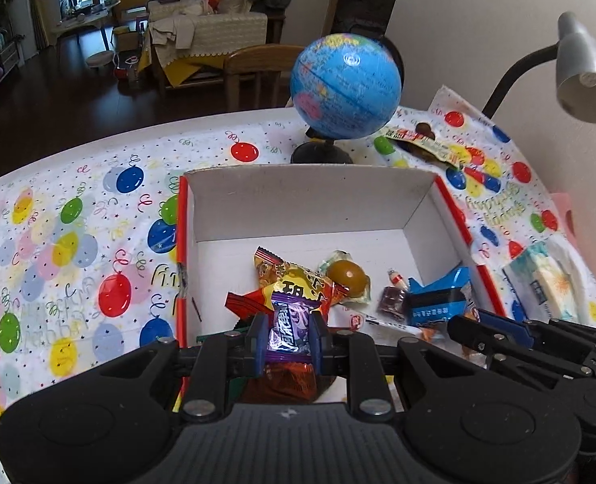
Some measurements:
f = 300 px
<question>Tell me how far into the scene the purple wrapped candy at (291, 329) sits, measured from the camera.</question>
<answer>It's roughly 15.2 centimetres from the lens.</answer>
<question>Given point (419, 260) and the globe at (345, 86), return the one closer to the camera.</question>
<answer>The globe at (345, 86) is closest.</answer>
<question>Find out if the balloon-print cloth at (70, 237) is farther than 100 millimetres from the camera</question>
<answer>Yes.</answer>
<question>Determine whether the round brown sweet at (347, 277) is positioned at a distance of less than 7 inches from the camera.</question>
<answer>No.</answer>
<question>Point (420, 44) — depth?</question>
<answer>That's 76.1 centimetres.</answer>
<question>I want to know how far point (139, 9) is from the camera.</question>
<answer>Its depth is about 274.2 centimetres.</answer>
